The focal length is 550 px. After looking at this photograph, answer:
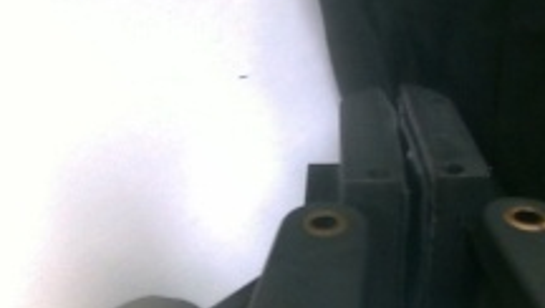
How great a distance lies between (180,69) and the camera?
0.142 meters

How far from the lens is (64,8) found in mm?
153

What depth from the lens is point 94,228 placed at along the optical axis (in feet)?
0.431

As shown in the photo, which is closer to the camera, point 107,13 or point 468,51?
point 468,51

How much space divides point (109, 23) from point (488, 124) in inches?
3.99

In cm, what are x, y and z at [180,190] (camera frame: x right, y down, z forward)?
(-2.1, 0.8, 13.1)

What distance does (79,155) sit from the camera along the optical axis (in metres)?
0.139

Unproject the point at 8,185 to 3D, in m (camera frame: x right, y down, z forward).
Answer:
(-0.062, 0.007, 0.139)

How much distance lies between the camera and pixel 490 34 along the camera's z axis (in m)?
0.111

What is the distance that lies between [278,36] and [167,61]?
0.095 ft

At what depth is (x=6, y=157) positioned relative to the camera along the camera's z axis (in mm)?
142

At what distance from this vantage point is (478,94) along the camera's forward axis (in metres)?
0.106

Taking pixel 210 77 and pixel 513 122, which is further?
pixel 210 77

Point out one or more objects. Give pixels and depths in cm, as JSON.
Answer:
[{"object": "black cloth", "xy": [351, 26], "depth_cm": 11.7}]

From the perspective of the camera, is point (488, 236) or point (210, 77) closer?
point (488, 236)

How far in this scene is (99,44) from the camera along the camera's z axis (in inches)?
5.81

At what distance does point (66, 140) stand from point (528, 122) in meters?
0.107
